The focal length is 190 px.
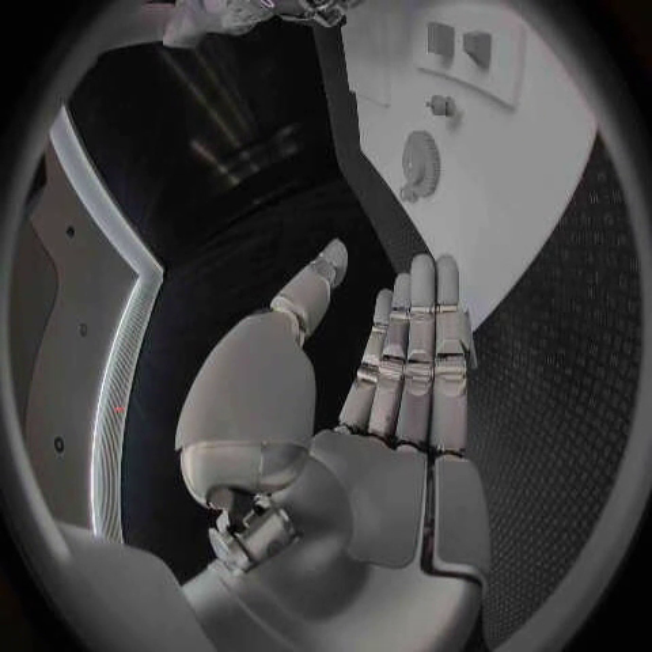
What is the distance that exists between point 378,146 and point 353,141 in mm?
179

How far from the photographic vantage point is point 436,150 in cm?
13.1

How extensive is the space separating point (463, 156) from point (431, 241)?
0.108 metres

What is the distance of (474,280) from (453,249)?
0.040 m

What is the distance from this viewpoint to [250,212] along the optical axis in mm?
1770

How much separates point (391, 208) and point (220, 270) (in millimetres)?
1555

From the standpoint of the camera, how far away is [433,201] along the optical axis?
0.172 metres

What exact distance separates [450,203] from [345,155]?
0.535m

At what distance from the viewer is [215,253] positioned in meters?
1.600

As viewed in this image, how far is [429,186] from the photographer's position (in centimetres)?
15.8

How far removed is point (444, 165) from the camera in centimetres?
13.1

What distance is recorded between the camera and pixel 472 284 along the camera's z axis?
0.481 ft

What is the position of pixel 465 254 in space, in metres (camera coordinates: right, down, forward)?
(0.136, -0.057, 0.147)

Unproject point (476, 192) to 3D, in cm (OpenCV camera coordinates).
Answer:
(12.3, -8.9, 10.7)

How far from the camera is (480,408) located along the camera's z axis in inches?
6.69

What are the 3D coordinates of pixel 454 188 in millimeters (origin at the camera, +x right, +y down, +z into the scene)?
(120, -106, 131)

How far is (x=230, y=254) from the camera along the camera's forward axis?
152.0 cm
